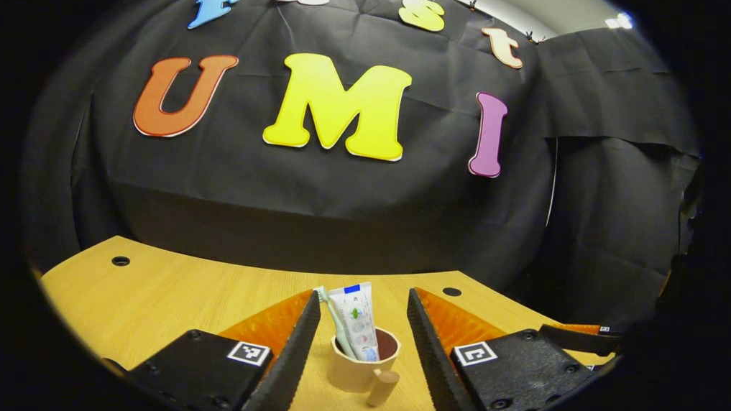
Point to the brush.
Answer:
[338,325]

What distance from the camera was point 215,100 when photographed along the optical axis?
424 mm

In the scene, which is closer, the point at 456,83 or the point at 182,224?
the point at 182,224

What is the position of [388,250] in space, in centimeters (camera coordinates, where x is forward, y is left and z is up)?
(58.8, -6.0, -13.4)

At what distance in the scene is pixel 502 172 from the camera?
64.8cm

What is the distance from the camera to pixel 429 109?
1.920 ft

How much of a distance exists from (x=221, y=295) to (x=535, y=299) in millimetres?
1056

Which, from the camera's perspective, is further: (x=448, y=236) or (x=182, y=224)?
(x=448, y=236)

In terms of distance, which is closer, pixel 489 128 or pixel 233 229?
pixel 233 229

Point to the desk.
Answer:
[163, 294]

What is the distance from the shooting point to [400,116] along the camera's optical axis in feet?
1.863

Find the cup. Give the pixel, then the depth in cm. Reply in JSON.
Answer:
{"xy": [359, 369], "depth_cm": 18.1}

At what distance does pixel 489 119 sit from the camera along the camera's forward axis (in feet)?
1.969

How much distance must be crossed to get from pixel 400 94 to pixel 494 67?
44.6 cm

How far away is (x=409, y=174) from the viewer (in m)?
0.571

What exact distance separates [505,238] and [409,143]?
512mm

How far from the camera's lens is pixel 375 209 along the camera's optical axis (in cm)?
55.6

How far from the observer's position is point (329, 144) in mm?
522

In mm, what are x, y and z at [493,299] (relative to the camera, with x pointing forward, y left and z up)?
(491, -335, -286)

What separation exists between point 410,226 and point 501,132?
18.33 inches
